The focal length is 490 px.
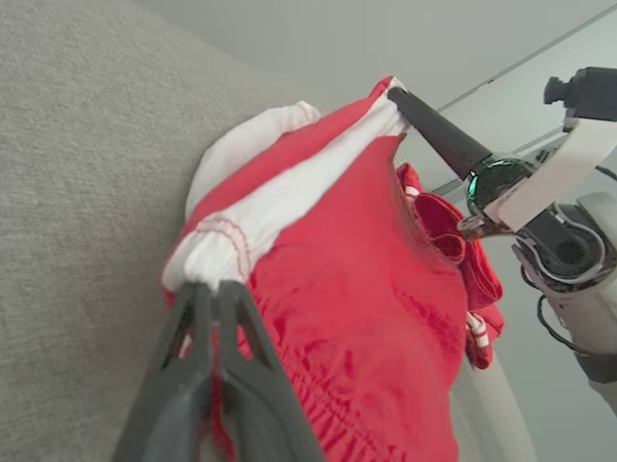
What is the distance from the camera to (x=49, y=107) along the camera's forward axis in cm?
19.0

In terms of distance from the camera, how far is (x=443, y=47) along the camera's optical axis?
3.337 feet

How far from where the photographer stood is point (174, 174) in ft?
0.793

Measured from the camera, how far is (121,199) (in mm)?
200

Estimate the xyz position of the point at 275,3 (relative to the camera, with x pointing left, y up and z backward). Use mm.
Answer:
(51, 345, -757)

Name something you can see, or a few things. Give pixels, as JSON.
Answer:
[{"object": "gathered red waistband", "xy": [364, 318]}]

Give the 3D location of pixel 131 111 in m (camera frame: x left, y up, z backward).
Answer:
(0.087, 0.060, -0.234)

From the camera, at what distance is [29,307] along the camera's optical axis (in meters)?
0.136

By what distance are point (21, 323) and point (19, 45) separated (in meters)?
0.129

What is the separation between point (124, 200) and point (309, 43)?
742 millimetres

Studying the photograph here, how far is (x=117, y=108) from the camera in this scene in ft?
0.750

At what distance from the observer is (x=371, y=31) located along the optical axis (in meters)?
0.917

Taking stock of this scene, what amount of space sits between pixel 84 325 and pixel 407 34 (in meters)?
0.951

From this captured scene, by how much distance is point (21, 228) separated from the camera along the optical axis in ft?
0.486

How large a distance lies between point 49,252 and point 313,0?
2.414 ft
